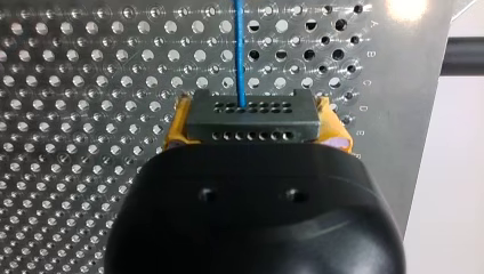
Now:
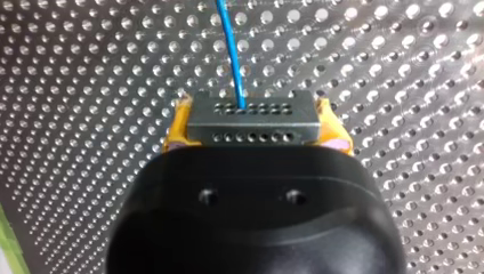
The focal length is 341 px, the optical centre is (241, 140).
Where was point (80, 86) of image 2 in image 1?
out of view
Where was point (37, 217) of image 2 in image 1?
out of view
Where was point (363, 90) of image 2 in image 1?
[39, 200]
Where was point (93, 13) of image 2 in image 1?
out of view
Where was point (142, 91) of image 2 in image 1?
out of view
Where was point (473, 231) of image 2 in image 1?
out of view
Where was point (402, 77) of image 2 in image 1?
[61, 191]
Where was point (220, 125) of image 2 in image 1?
moved
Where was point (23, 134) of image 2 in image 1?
out of view
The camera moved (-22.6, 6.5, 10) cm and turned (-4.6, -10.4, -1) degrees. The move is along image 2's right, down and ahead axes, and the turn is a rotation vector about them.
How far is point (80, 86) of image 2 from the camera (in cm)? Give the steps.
In image 1: out of view, so can't triangulate
Depth ≈ 33.5 cm
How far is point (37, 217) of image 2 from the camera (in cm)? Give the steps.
In image 1: out of view, so can't triangulate
Depth ≈ 46.1 cm
